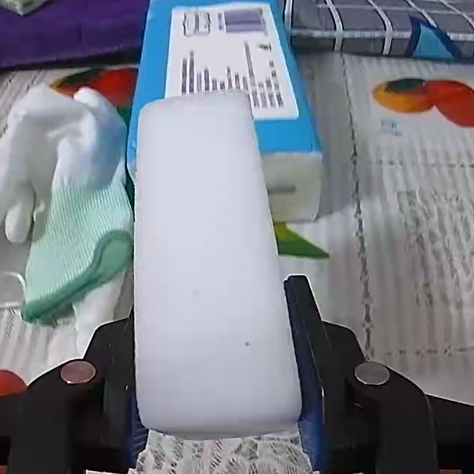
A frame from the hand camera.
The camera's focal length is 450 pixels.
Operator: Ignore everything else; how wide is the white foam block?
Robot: 29 millimetres
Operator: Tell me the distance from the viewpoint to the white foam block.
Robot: 79 millimetres
